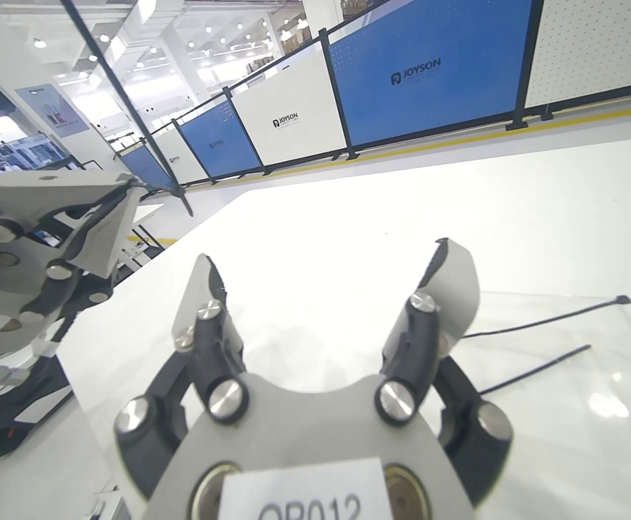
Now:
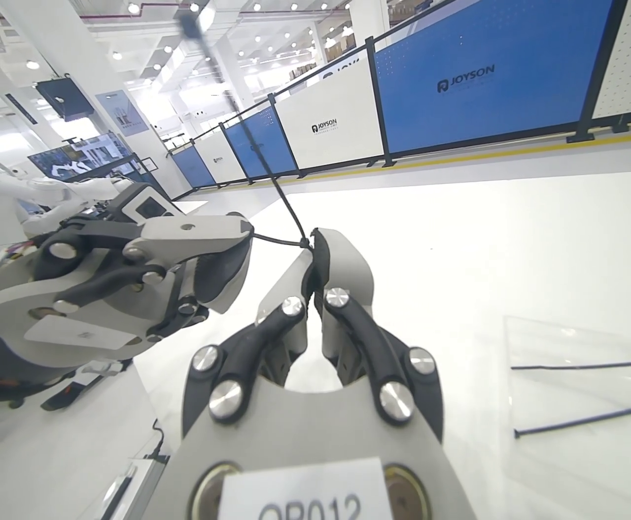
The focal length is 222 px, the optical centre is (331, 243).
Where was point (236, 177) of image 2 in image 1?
[197, 177]
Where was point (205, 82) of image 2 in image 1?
[153, 76]
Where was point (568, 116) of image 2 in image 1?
[505, 107]
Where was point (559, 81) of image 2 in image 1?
[499, 74]
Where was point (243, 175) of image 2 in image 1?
[205, 175]
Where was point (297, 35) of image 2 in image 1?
[250, 26]
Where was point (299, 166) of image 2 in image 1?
[264, 163]
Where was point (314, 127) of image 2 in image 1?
[275, 121]
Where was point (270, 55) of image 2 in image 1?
[223, 47]
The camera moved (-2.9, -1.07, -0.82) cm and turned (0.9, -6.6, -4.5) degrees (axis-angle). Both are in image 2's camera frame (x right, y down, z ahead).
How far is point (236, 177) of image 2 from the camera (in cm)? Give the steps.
Match in image 1: (197, 177)
Lens distortion: small
Without the rotation = (197, 177) rotated by (-0.9, 6.6, 4.5) degrees = (235, 176)
Shift in x = 235 - 236 = -1 px, too small to triangulate
Depth by eye: about 352.4 cm
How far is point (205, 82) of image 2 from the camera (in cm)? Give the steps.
Match in image 1: (153, 76)
Lens distortion: small
Without the rotation = (153, 76) rotated by (-0.9, 6.6, 4.5) degrees = (205, 82)
Shift in x = 205 - 205 = 0 px, too small to triangulate
Depth by eye: about 440.1 cm
